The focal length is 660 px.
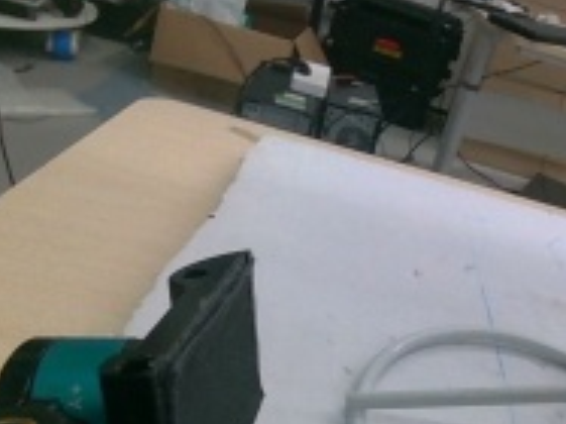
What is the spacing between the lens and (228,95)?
2.601 metres

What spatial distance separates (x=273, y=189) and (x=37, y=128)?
1.867 meters

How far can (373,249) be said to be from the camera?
31.7 centimetres

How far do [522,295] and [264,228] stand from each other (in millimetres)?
128

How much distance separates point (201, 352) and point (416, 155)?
2.642 meters

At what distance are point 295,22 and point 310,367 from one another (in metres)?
2.729

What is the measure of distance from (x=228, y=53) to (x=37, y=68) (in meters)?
0.671

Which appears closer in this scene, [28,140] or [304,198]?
[304,198]

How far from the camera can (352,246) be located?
12.39 inches

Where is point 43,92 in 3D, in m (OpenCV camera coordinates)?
(-0.769, -0.385, 2.346)

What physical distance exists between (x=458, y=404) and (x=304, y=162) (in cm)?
21.6

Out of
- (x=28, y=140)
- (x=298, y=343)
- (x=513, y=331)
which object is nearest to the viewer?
(x=298, y=343)

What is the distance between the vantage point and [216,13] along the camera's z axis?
2.609 metres

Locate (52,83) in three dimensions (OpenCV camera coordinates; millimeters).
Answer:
(-770, -433, 2443)

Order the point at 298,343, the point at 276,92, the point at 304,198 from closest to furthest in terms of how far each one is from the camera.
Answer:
the point at 298,343 → the point at 304,198 → the point at 276,92

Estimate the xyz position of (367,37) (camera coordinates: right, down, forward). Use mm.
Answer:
(354, -707, 2726)

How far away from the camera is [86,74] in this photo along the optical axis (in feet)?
8.579

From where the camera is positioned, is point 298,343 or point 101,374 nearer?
point 101,374

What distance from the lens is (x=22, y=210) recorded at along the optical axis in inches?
12.85

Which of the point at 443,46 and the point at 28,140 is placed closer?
the point at 28,140

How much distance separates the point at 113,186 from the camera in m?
0.369

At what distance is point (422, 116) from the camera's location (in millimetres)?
2728

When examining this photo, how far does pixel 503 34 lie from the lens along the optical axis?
4.553ft
